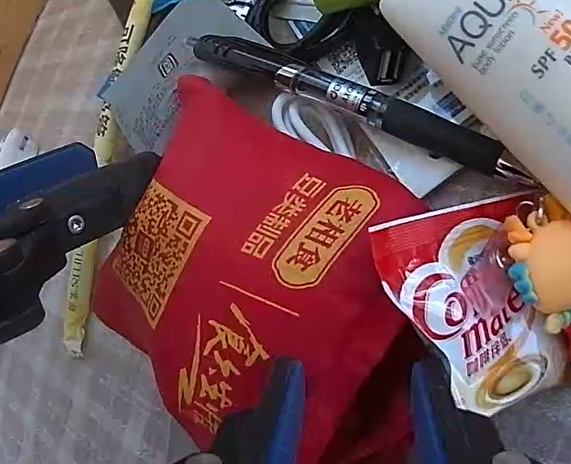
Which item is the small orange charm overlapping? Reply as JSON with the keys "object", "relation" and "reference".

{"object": "small orange charm", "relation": "on", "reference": "red and white Coffee-mate packet"}

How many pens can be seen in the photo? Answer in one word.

One

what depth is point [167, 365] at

134 millimetres.

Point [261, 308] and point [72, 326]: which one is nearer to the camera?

Point [261, 308].

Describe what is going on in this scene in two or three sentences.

A cluttered pile of everyday items lies on a greyish surface, with a red fabric item printed with gold Chinese writing and a QR code in the middle. Around it are a black pen, a white cable, a yellow stick-shaped packet, a Coffee-mate packet with an orange charm, and a white sunscreen bottle. Dark gripper parts with blue sections reach in from the left and bottom edges.

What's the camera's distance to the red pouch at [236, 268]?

125 millimetres.

